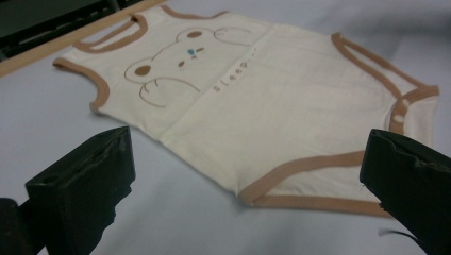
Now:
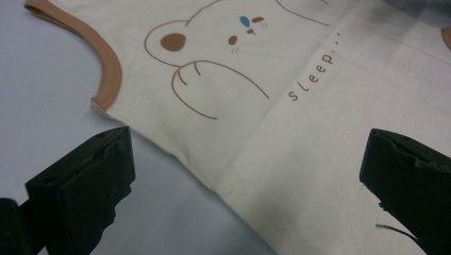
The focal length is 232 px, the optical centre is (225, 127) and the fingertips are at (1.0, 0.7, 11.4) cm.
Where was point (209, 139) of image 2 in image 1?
[159, 117]
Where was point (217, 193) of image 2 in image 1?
[160, 141]
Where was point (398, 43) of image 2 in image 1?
[297, 48]
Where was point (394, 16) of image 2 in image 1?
[297, 32]
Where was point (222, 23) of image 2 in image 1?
[175, 55]
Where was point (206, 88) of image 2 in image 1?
[161, 92]
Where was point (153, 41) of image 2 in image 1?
[130, 72]
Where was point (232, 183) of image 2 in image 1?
[170, 135]
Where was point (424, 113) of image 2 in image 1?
[307, 86]
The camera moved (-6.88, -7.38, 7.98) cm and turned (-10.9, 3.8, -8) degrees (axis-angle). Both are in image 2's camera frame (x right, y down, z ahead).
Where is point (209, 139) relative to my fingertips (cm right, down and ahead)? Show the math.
In image 1: (159, 117)
Lens distortion: small
With the camera's turn undone = (159, 117) rotated by (10.9, -3.8, 8) degrees = (145, 60)
Parallax in y = 60 - 139 = -79 px
Pixels from centre = 60 - 127 = -67 px
Depth = (focal length * move down - pixels from centre * move ahead) / parallax = (232 * (-7.38) - (-67) * 7.98) / (-79) = (-1712.16 - (-534.66)) / (-79) = -1177.5 / (-79) = 14.9 cm
Right of the camera = (x - centre x) * depth / focal length = (209 - 225) * 14.9 / 232 = -1.0 cm
Down from the camera = (y - centre y) * depth / focal length = (139 - 127) * 14.9 / 232 = 0.8 cm
From the fingertips = (right, down, depth) - fingertips = (-1.0, 0.8, 14.9) - (1.0, 0.7, 11.4) = (-2.0, 0.1, 3.5) cm
Between the fingers? no
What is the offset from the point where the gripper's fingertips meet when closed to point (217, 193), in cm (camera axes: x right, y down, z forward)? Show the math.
In image 1: (160, 141)
Lens distortion: small
With the camera's turn undone = (160, 141) rotated by (10.9, -3.8, 8) degrees = (144, 86)
Parallax in y = 86 - 193 = -107 px
Pixels from centre = 86 - 127 = -41 px
Depth = (focal length * move down - pixels from centre * move ahead) / parallax = (232 * (-7.38) - (-41) * 7.98) / (-107) = (-1712.16 - (-327.18)) / (-107) = -1384.98 / (-107) = 12.9 cm
Right of the camera = (x - centre x) * depth / focal length = (217 - 225) * 12.9 / 232 = -0.4 cm
Down from the camera = (y - centre y) * depth / focal length = (193 - 127) * 12.9 / 232 = 3.7 cm
From the fingertips = (right, down, depth) - fingertips = (-0.4, 3.7, 12.9) - (1.0, 0.7, 11.4) = (-1.4, 3.0, 1.5) cm
Between the fingers? no
